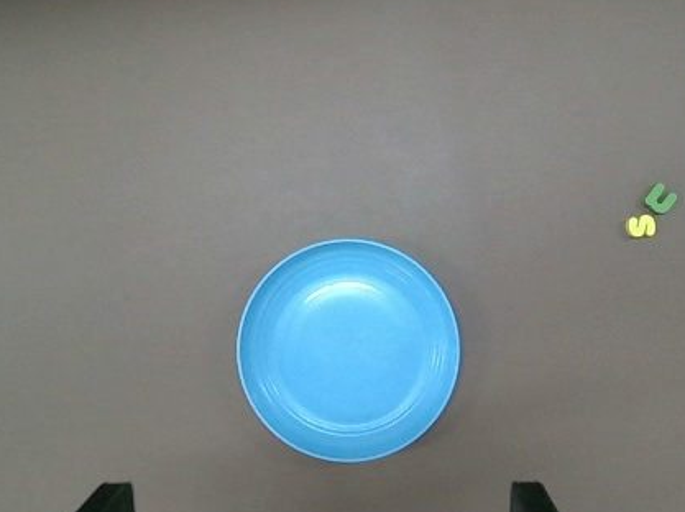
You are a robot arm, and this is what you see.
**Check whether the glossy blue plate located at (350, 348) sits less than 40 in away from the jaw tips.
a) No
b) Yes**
b)

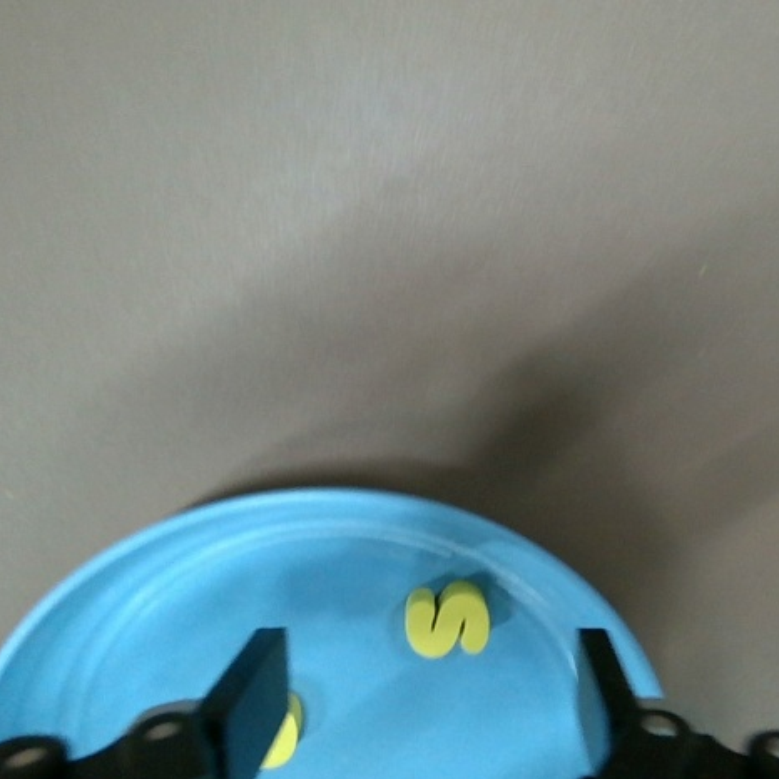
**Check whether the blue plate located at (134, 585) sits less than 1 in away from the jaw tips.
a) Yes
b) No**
b)

